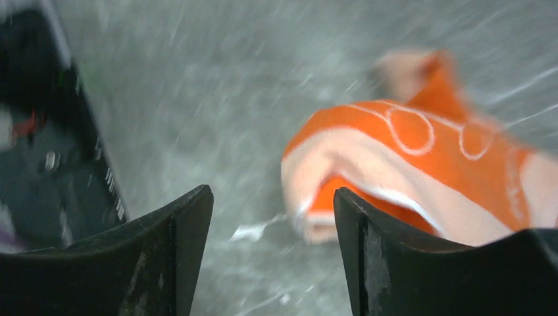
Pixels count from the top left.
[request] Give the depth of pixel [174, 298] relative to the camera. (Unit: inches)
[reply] 3.8
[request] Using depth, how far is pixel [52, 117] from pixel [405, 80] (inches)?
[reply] 15.6
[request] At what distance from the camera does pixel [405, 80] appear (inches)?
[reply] 11.9
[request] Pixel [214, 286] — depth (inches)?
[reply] 12.4
